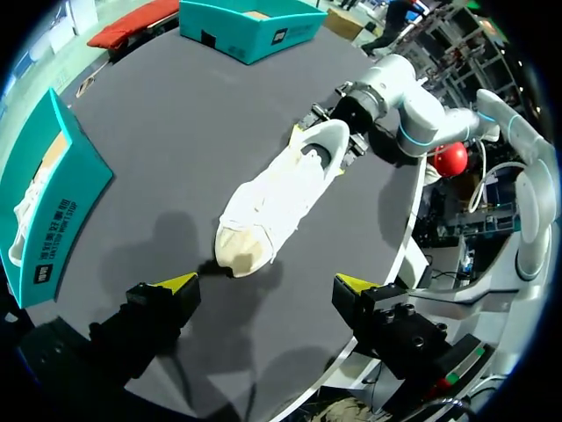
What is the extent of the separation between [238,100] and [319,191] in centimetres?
26.1

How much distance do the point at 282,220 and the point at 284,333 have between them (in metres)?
0.229

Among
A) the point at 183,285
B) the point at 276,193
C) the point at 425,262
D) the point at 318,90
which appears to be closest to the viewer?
the point at 183,285

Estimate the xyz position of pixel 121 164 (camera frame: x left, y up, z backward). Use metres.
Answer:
(0.289, 0.086, -0.254)

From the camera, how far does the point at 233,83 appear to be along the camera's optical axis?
342mm

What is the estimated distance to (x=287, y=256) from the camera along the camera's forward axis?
1.061 feet

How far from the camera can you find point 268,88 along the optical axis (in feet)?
1.199

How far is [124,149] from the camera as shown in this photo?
0.258m

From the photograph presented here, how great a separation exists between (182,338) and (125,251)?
0.184 metres

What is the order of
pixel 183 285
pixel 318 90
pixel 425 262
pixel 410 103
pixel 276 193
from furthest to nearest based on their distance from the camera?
1. pixel 425 262
2. pixel 318 90
3. pixel 410 103
4. pixel 276 193
5. pixel 183 285

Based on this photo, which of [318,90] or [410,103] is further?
[318,90]

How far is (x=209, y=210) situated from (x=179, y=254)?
9.0cm

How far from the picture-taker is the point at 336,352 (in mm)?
324

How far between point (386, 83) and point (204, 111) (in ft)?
1.228

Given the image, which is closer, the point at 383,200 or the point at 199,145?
the point at 199,145

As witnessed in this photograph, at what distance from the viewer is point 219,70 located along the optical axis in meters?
0.338

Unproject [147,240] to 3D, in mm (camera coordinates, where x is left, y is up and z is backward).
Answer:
(215, -50, -256)

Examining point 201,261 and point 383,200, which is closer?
point 201,261

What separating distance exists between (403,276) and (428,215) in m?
1.451

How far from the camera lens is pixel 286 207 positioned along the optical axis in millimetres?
240

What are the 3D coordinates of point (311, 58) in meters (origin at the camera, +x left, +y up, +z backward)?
(-0.115, 0.480, -0.434)

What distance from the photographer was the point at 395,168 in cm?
45.5

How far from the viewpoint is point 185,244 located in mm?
276
